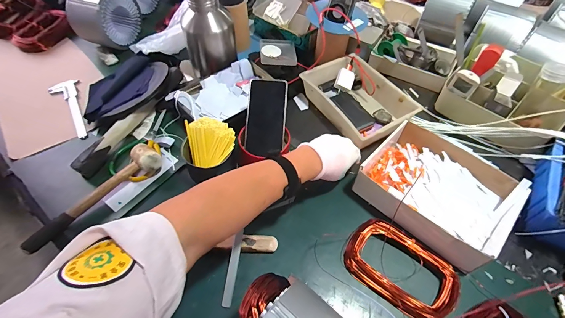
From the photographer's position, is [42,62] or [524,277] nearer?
[524,277]

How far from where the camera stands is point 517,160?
0.632 meters

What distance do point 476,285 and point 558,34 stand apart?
602 millimetres

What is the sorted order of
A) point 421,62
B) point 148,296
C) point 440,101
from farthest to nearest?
point 421,62 > point 440,101 > point 148,296

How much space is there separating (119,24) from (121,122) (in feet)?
1.190

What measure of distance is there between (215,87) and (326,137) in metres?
0.309

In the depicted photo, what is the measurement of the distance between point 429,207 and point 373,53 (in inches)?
18.48

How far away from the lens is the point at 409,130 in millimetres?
607

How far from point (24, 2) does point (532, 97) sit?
141.6cm

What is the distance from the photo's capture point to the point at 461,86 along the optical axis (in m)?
0.626

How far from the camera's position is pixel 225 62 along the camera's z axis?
73.8 centimetres

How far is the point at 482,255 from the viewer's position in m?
0.444

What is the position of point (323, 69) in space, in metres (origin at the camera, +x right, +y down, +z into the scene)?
(0.104, -0.227, 0.730)

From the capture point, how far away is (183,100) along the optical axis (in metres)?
0.642

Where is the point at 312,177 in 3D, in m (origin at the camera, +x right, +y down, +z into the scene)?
(0.049, 0.030, 0.475)

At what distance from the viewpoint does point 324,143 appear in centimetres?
51.9

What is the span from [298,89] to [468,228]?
0.478 metres

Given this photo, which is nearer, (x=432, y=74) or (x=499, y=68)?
(x=499, y=68)

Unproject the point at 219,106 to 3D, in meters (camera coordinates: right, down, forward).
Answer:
(-0.147, -0.120, 0.668)

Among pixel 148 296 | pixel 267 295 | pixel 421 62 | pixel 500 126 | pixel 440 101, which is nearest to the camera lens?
pixel 148 296

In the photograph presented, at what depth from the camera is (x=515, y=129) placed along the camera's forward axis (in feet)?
1.957

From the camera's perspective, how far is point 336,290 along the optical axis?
1.552ft

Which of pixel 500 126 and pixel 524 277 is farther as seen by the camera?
pixel 500 126
